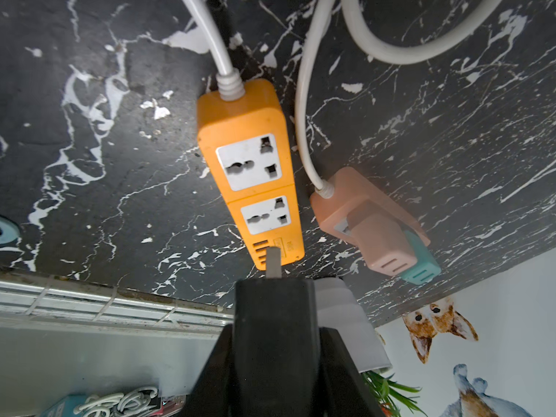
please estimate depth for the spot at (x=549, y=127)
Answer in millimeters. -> Approx. 230 mm
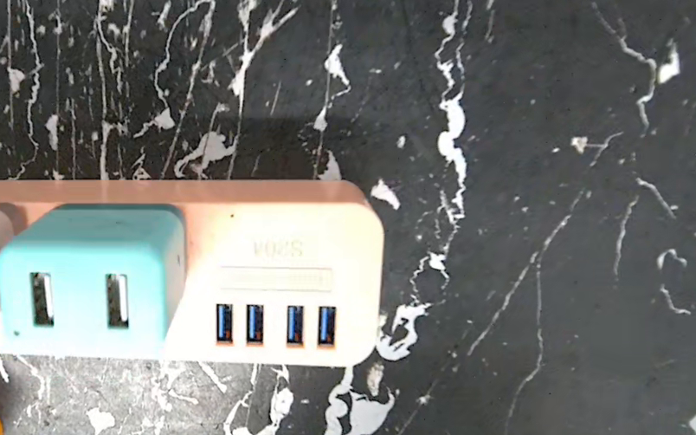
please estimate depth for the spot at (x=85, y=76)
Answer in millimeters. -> Approx. 182 mm
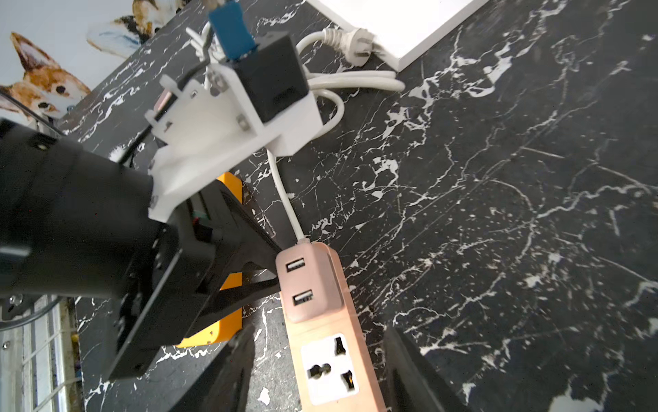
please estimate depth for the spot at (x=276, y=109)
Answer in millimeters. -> Approx. 105 mm
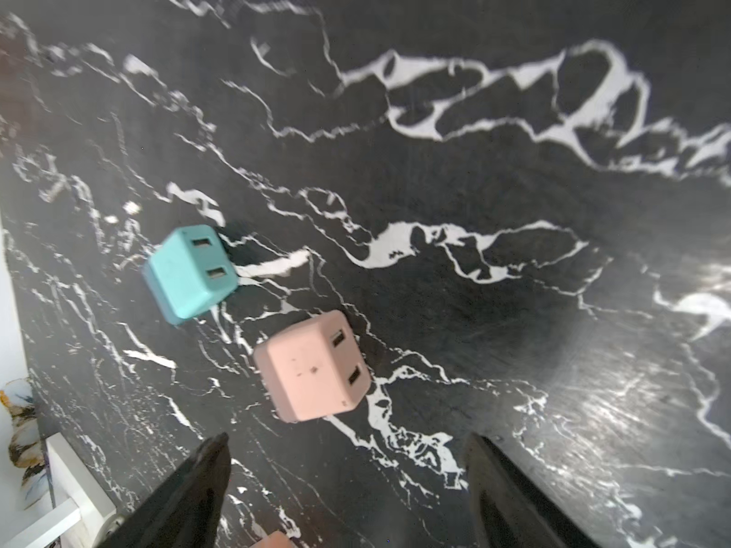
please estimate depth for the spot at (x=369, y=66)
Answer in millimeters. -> Approx. 124 mm
